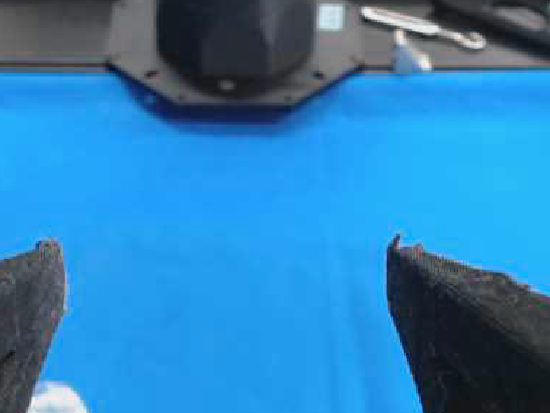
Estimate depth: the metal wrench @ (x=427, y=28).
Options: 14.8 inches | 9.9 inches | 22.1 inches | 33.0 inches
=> 33.0 inches
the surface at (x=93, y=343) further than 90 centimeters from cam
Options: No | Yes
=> No
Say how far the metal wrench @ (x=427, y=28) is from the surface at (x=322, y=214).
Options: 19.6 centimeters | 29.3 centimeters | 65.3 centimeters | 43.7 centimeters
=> 29.3 centimeters
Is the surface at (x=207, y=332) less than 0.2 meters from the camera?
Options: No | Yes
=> No
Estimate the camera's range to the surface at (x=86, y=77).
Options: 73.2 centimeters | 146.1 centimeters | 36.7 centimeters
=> 73.2 centimeters
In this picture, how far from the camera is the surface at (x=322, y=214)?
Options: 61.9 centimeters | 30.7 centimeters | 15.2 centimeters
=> 61.9 centimeters
